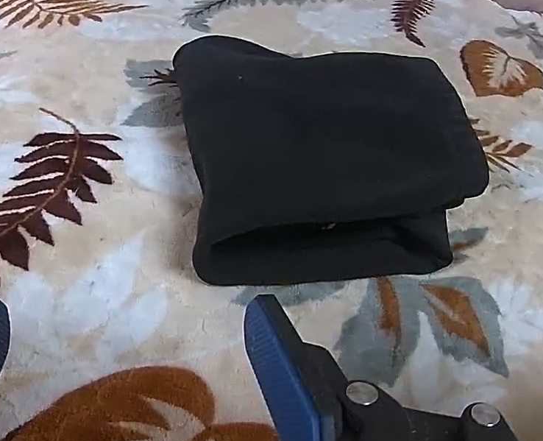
**Measure the straight-line distance from the leaf blanket at pixel (15, 158) to the black pants at pixel (324, 158). Tell me briefly.**
182 millimeters or so.

**Under 500 millimeters from the camera, pixel (424, 343)? True or false?**
True.

**In the actual world, pixel (468, 143) is how far from pixel (66, 273)? Tell me briefly.**
The distance is about 225 millimeters.

**Work out how much farther the leaf blanket at pixel (15, 158) lies from the camera than pixel (161, 427) does. Tell me briefly.**
The leaf blanket at pixel (15, 158) sits 73 millimeters further back.

